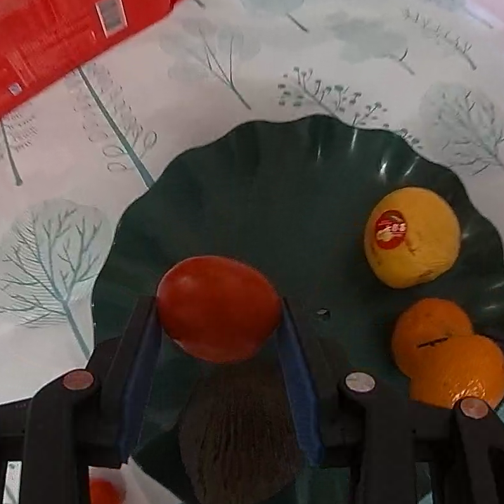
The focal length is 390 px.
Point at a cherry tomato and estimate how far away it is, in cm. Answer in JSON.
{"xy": [104, 503], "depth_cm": 15.7}
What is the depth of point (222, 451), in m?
0.137
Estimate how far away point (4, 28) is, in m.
0.229
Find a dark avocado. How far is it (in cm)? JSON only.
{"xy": [241, 433], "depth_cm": 13.8}
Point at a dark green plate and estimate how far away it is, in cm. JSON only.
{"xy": [279, 174], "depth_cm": 23.4}
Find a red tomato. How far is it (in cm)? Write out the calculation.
Location: (219, 308)
Edge pixels: (173, 266), (261, 347)
Size in pixels = √((261 - 173)² + (347 - 266)²) = 120 px
True size ≈ 3.5 cm
Distance from the camera = focal length · true size / size in pixels = 390 · 3.5 / 120 = 11.4 cm
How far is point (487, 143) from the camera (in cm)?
24.6
